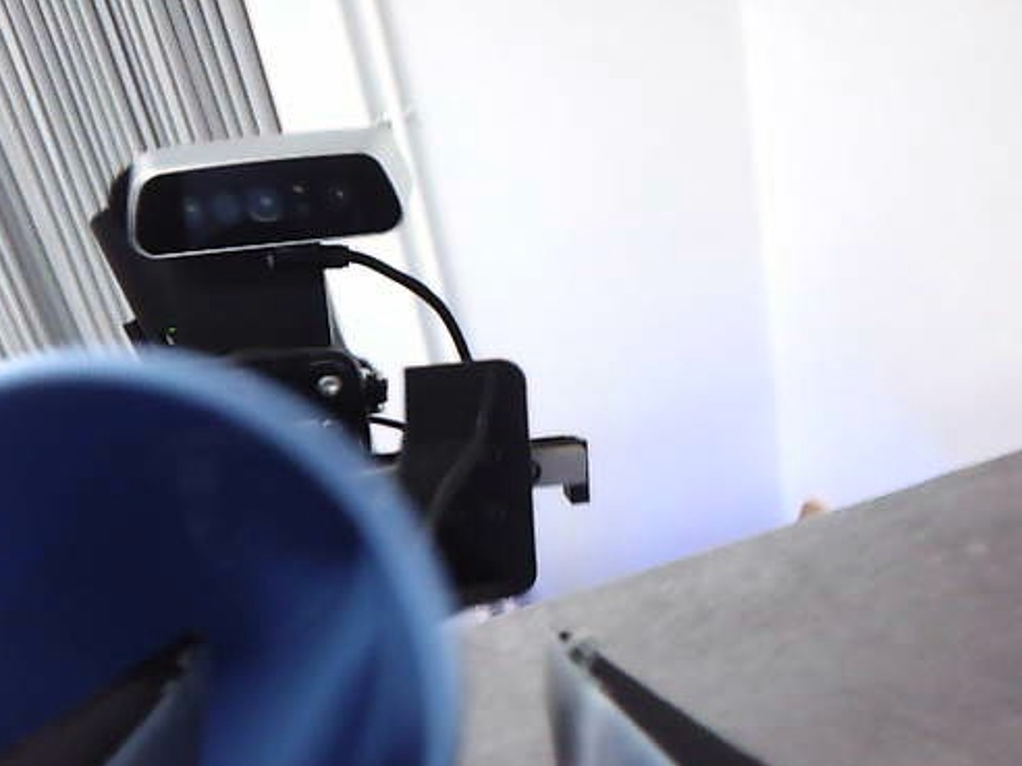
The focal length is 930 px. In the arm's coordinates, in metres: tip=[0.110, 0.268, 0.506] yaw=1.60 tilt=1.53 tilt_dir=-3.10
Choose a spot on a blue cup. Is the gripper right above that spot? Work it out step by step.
Blue cup: at (109, 605)
Where the gripper would land: (391, 655)
Gap right in the picture ≈ -0.049 m
Gap up in the picture ≈ 0.025 m
Picture right, in the arm's axes = (cos(yaw), sin(yaw)) = (cos(1.60), sin(1.60)) = (-0.029, 1.000)
Picture up, in the arm's axes = (-sin(yaw), cos(yaw)) = (-1.000, -0.029)
Move = gap right × picture right + gap up × picture up = -0.049 × (-0.029, 1.000) + 0.025 × (-1.000, -0.029) = (-0.024, -0.050) m
Goal = tip + move = (0.110, 0.268) + (-0.024, -0.050) = (0.086, 0.218) m
Distance to move = √((-0.024)² + (-0.050)²) = 0.055 m
Lined up (within 0.02 m)? 0.055 ≥ 0.02, so no
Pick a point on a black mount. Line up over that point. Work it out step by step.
Black mount: at (231, 299)
Where the gripper would land: (391, 655)
Gap right in the picture ≈ -0.041 m
Gap up in the picture ≈ 0.145 m
Picture right, in the arm's axes = (cos(yaw), sin(yaw)) = (cos(1.60), sin(1.60)) = (-0.029, 1.000)
Picture up, in the arm's axes = (-sin(yaw), cos(yaw)) = (-1.000, -0.029)
Move = gap right × picture right + gap up × picture up = -0.041 × (-0.029, 1.000) + 0.145 × (-1.000, -0.029) = (-0.144, -0.045) m
Goal = tip + move = (0.110, 0.268) + (-0.144, -0.045) = (-0.034, 0.223) m
Distance to move = √((-0.144)² + (-0.045)²) = 0.151 m
Lined up before moving (within 0.02 m)? 0.151 ≥ 0.02, so no
